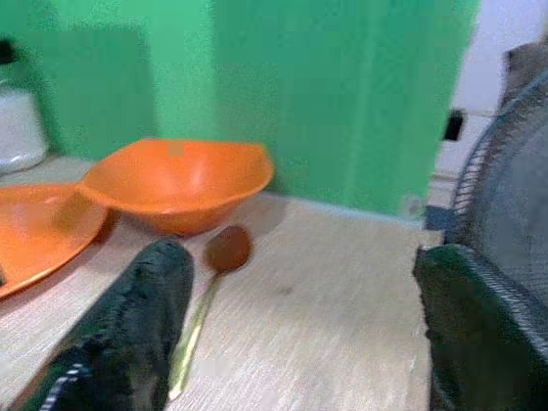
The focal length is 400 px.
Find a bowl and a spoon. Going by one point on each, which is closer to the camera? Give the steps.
Bowl: at (178, 185), depth ≈ 45.9 cm
Spoon: at (226, 251), depth ≈ 38.2 cm
Comparison: 38.2 < 45.9
Closer to the camera: spoon
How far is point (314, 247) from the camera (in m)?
0.41
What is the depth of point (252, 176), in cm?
43.1
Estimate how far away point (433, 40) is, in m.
0.37
